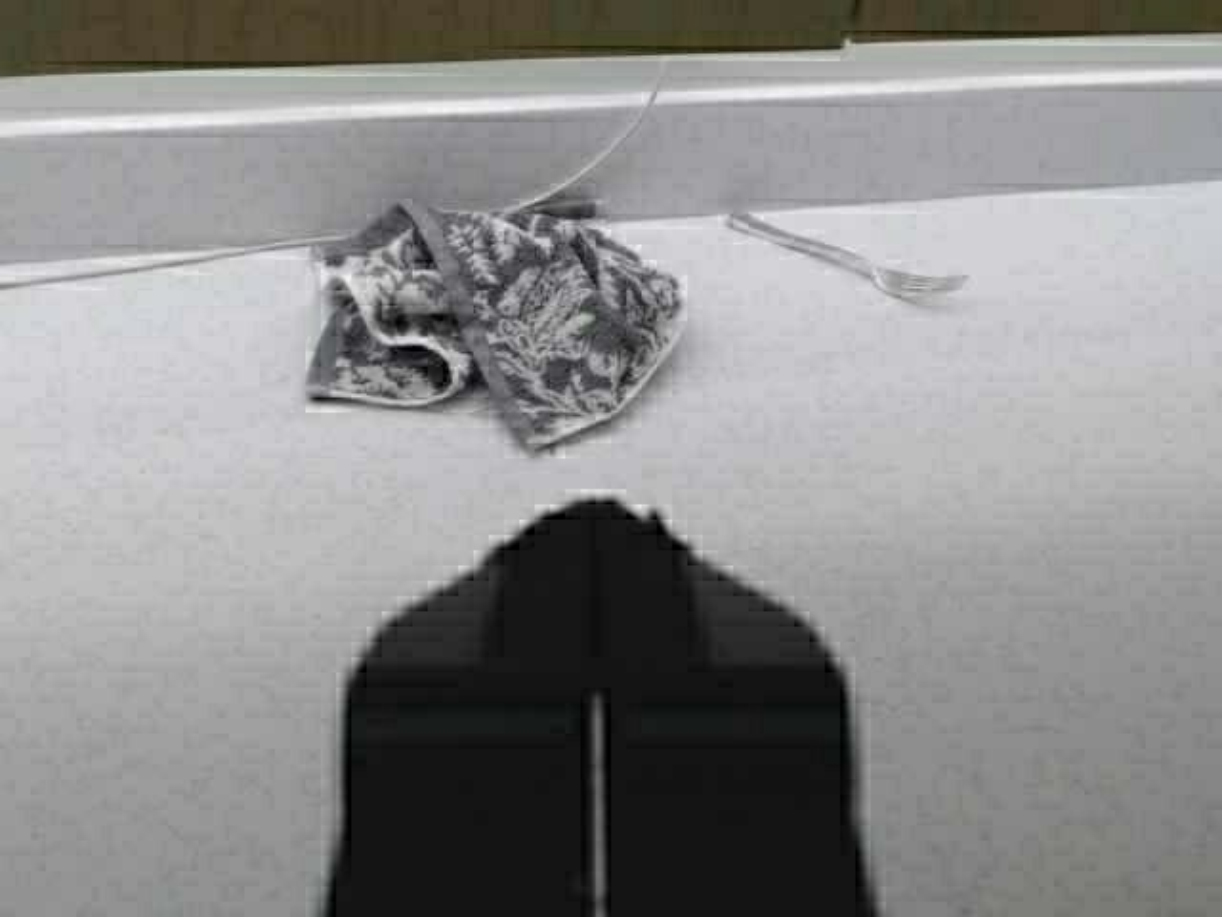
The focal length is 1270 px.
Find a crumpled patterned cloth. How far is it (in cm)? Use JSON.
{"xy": [497, 314], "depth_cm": 74.3}
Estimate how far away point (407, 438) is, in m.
0.710
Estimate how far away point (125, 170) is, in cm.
74.6
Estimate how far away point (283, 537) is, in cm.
65.5
